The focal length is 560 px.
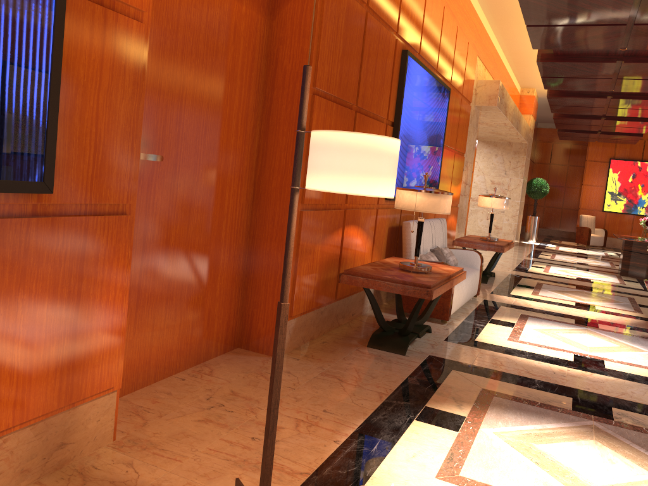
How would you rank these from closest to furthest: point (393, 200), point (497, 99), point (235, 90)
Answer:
1. point (235, 90)
2. point (393, 200)
3. point (497, 99)

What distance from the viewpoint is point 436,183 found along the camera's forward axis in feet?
23.4

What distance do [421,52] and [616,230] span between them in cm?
1499

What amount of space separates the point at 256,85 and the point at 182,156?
2.95 ft

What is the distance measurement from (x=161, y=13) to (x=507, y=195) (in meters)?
13.4

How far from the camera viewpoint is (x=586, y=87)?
9546 millimetres

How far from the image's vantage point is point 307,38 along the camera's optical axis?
12.3 feet

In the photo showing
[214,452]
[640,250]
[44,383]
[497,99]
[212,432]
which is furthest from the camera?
[640,250]

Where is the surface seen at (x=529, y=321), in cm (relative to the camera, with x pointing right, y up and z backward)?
(217, -107, -593)

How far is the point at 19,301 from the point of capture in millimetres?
1959

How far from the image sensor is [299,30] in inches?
149

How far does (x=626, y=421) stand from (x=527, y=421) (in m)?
0.68

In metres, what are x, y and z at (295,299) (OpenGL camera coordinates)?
(-0.20, -0.55, -3.95)

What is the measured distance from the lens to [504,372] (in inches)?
163

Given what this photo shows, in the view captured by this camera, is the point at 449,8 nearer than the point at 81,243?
No

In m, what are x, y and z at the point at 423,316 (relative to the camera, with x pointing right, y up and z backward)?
(0.87, -0.83, -4.87)

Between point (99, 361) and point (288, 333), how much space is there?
184cm

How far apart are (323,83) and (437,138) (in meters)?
3.28

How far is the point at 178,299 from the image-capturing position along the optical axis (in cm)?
335

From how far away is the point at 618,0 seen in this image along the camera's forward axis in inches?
214

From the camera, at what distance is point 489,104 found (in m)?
9.25

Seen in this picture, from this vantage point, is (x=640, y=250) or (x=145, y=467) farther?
(x=640, y=250)

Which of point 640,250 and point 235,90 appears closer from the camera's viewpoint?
point 235,90
